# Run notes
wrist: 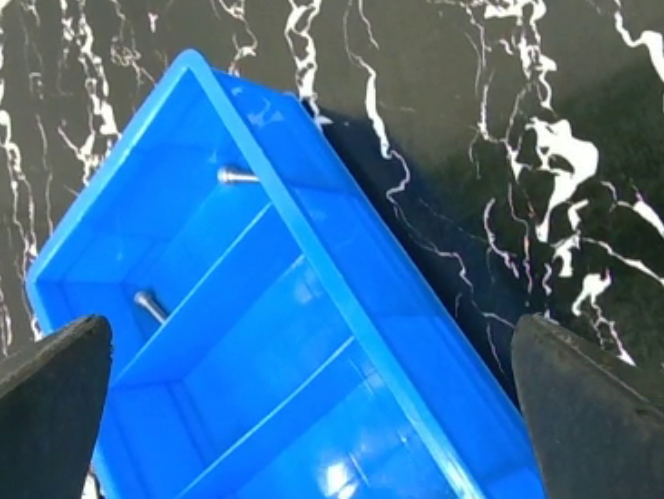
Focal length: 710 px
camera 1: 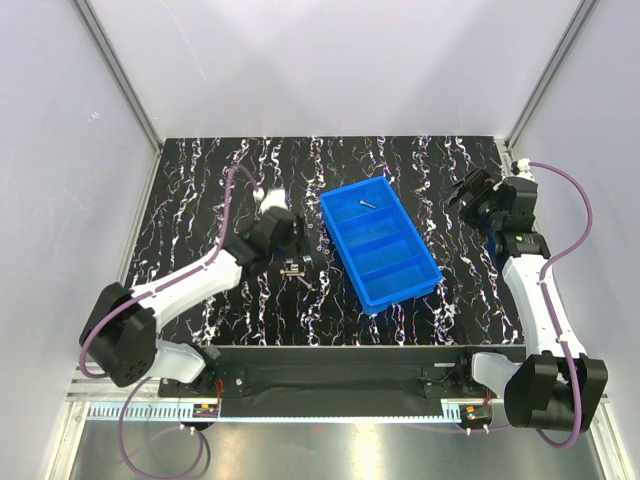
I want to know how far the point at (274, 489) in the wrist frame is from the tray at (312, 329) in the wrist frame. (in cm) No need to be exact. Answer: 10 centimeters
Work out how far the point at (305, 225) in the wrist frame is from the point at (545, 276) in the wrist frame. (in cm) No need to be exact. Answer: 12 centimeters
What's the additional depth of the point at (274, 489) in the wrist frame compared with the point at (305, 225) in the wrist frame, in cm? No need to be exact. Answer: 10 centimeters
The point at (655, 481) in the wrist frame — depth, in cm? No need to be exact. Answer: 8 centimeters
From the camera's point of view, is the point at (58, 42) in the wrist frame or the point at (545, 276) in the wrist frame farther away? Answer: The point at (58, 42) in the wrist frame
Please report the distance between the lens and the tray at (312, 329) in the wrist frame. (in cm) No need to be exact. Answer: 41 centimeters
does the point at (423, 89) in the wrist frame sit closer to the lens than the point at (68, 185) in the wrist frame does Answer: Yes
